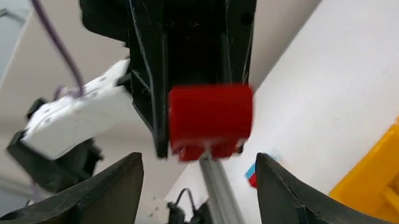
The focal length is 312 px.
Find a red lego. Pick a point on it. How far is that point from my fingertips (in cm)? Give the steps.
Where the fingertips would meet: pixel (198, 159), depth ~ 14.9 cm
Red lego: pixel (210, 120), depth ~ 11.3 cm
Ahead = object depth - fingertip depth = 11.3 - 14.9 = -3.6 cm
Right of the fingertips ~ 0.6 cm
Down from the fingertips ~ -1.9 cm
Straight-line distance = sqrt(ahead**2 + right**2 + down**2) = sqrt((-3.6)**2 + 0.6**2 + (-1.9)**2) = 4.1 cm
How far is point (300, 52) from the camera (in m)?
0.725
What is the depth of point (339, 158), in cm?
49.8
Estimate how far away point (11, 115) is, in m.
0.785
